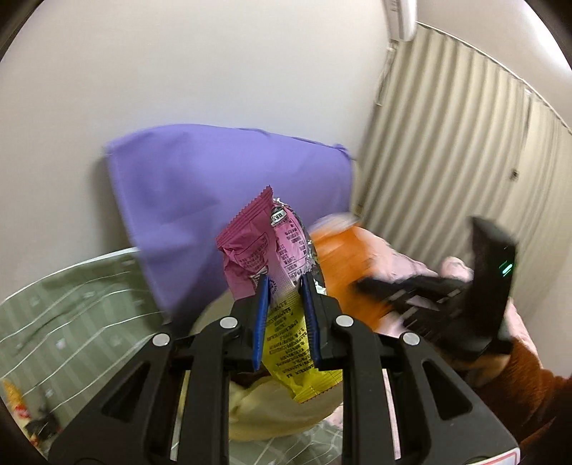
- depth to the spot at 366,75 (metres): 1.017
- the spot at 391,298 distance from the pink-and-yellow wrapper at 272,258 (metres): 0.146
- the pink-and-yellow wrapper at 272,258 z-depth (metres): 0.114
